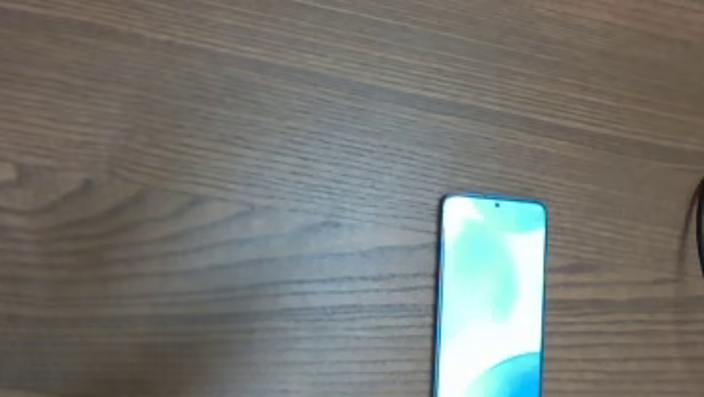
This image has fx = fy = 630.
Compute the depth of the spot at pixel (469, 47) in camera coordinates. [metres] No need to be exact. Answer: 0.43 m
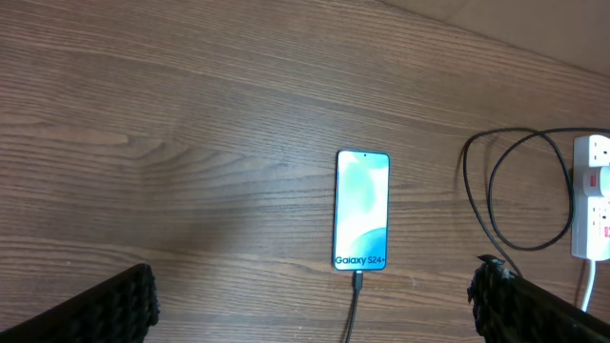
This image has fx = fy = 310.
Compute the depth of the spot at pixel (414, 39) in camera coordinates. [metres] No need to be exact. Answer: 0.46 m
